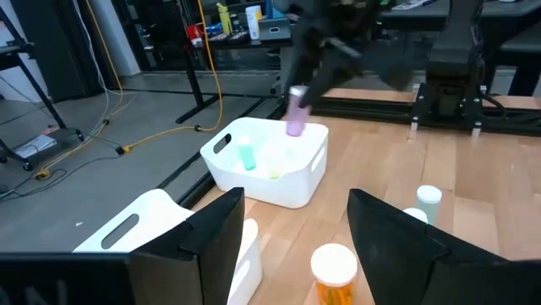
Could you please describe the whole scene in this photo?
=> A wrist or gripper camera looks over a light wooden work surface with white plastic bins and several small capped containers. A dark robotic arm reaches over one of the bins, holding a small pinkish item, while black gripper fingers frame the bottom of the view. Behind the table is a grey floor with cables, stands and other equipment.
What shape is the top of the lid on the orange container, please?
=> The top of the lid is round.
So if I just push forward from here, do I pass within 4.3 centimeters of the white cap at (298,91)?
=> yes
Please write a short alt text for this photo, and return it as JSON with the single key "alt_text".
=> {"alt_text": "A dark robotic arm holds a small item over a white bin on a wooden table, seen between black gripper fingers."}
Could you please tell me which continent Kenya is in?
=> Kenya is in Africa.
